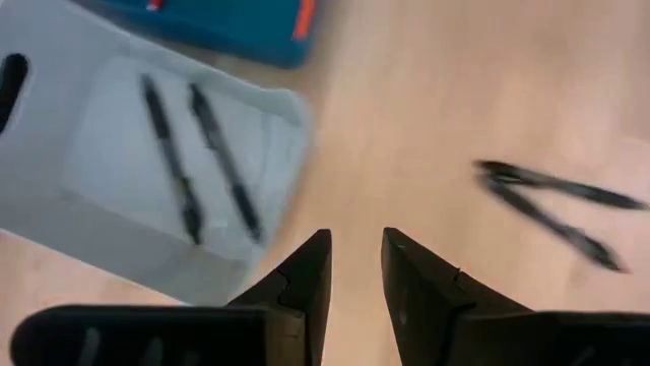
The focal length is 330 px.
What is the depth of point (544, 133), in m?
0.266
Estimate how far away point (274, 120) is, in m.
0.264
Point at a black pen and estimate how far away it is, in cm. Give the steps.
Location: (186, 198)
Endpoints: (147, 75), (199, 240)
Span in the image = sqrt((199 - 147)^2 + (240 - 75)^2) = 173 px
Physical span: about 13.8 cm
Depth = focal length * physical span / span in the image = 330 * 13.8 / 173 = 26.3 cm
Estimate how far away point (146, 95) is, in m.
0.262
